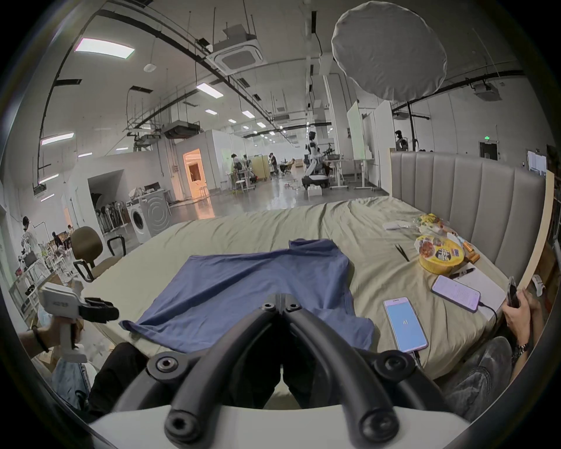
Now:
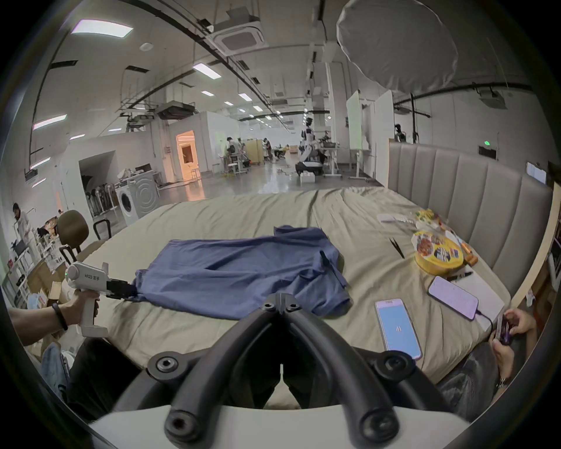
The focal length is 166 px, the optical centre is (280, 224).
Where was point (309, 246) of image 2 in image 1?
[322, 256]
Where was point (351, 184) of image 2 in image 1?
[358, 195]
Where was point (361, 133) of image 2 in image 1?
[363, 143]
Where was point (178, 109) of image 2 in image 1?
[183, 128]
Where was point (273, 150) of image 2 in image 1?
[279, 165]
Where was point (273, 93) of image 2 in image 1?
[274, 109]
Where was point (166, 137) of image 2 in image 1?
[173, 156]
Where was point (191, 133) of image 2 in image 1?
[198, 151]
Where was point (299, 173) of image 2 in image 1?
[306, 187]
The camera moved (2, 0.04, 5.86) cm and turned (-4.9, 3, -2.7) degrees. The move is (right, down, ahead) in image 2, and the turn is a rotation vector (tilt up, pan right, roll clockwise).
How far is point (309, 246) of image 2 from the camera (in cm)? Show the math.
Same point in image 1: (322, 256)
Lens distortion: small
Corrected for the turn = (322, 256) rotated by (4.9, -3, 2.7) degrees = (311, 243)
Parallax in y = 243 - 246 = -3 px, too small to triangulate
Estimated depth ≈ 52.3 cm
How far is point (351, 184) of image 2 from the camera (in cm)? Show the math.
Same point in image 1: (358, 195)
Lens distortion: too large to triangulate
Estimated depth ≈ 317.0 cm
